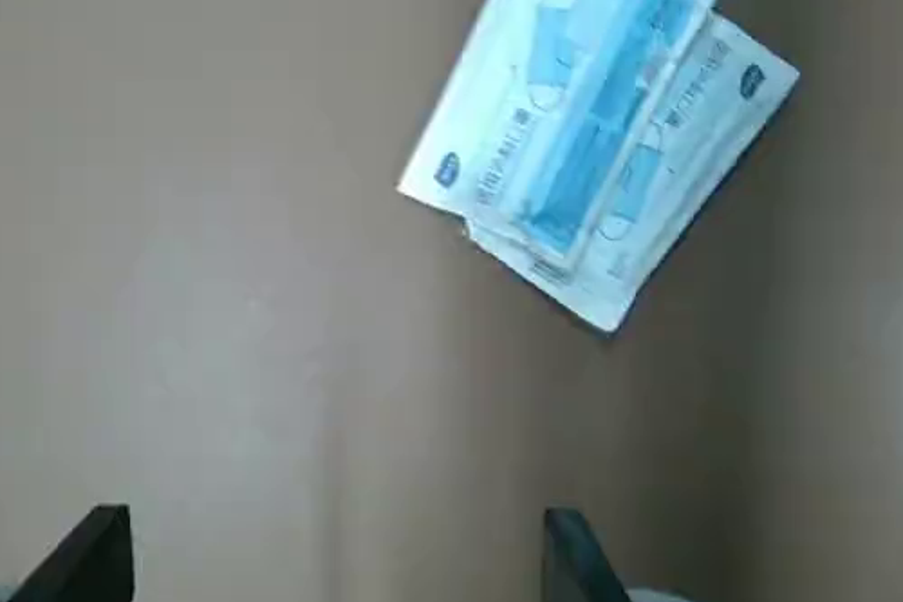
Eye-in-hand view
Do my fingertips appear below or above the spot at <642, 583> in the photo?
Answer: Above
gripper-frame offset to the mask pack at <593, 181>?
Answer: Right 162 mm, up 86 mm, forward 385 mm
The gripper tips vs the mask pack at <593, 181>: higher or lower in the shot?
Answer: Lower
